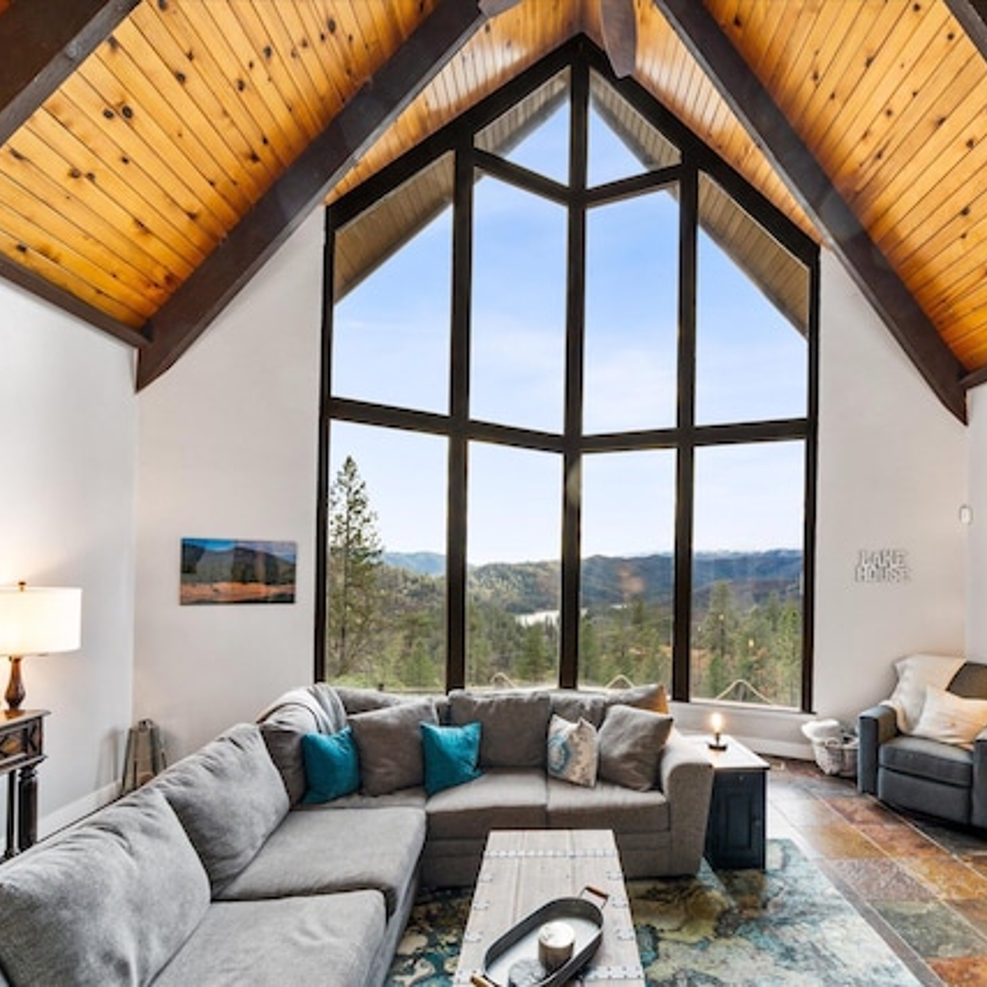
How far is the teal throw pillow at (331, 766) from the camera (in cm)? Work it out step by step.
Edges: (330, 732), (330, 802)
True size: about 33.1 cm
Apparent size = 802 - 732 = 70 px
Focal length: about 720 px
Depth = focal length * true size / apparent size = 720 * 33.1 / 70 = 340.5 cm
